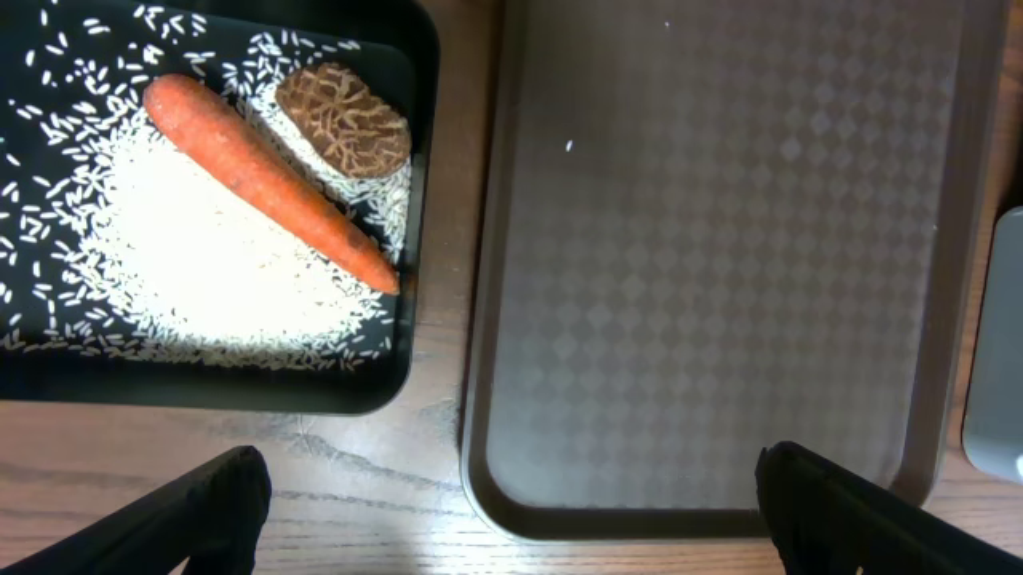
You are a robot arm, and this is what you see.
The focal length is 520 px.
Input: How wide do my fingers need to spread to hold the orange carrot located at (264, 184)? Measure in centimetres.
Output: The true width of the orange carrot located at (264, 184) is 2.4 cm.
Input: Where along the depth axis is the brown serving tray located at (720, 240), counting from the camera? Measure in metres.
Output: The estimated depth of the brown serving tray located at (720, 240) from the camera is 0.298 m.
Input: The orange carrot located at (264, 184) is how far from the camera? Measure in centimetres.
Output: In this image, the depth of the orange carrot located at (264, 184) is roughly 23.0 cm.
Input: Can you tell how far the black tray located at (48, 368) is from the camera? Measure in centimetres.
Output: The camera sees the black tray located at (48, 368) at a depth of 23.7 cm.
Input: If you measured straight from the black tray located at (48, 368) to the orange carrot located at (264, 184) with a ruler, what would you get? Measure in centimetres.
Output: From the black tray located at (48, 368) to the orange carrot located at (264, 184) it is 13.3 cm.
